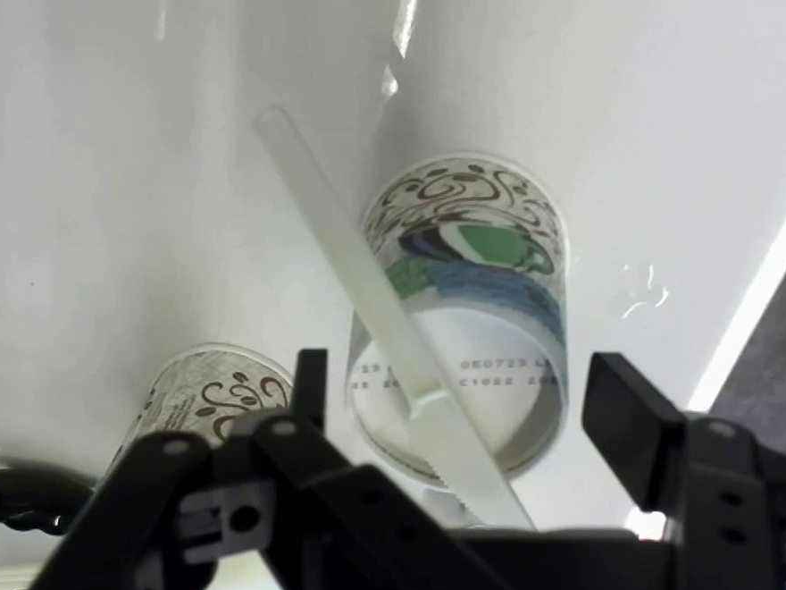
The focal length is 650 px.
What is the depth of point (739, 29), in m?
0.228
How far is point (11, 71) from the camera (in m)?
0.278
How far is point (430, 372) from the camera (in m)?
0.162
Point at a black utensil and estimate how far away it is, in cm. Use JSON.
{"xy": [20, 499], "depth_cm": 35.8}
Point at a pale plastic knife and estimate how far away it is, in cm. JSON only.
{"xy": [377, 295], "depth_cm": 16.4}
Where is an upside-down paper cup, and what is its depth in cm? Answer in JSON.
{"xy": [497, 246], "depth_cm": 19.6}
